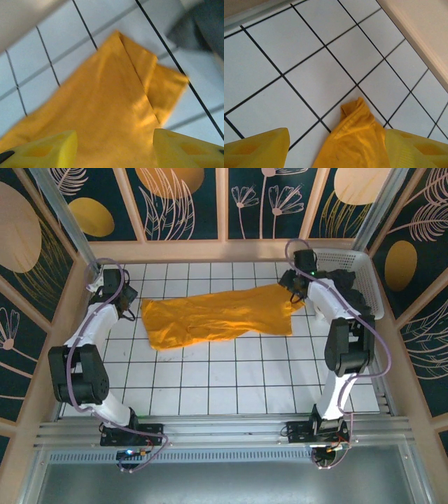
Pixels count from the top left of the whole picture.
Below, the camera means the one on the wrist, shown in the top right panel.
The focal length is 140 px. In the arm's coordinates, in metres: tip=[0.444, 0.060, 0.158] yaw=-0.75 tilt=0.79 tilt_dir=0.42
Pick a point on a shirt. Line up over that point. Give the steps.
Shirt: pixel (358, 136)
Going straight down, the gripper lands at: (303, 126)
Offset right in the picture ≈ 0.096 m
Offset up in the picture ≈ -0.018 m
Picture right, in the arm's axes = (cos(yaw), sin(yaw)) = (cos(-0.75), sin(-0.75)) = (0.732, -0.682)
Picture up, in the arm's axes = (-sin(yaw), cos(yaw)) = (0.682, 0.732)
Move = offset right × picture right + offset up × picture up = 0.096 × (0.732, -0.682) + (-0.018) × (0.682, 0.732) = (0.058, -0.079) m
New position = tip + move = (0.444, 0.060) + (0.058, -0.079) = (0.502, -0.019) m
Distance to move = √(0.058² + (-0.079)²) = 0.098 m
Lined up before moving (within 0.02 m)? 0.098 ≥ 0.02, so no
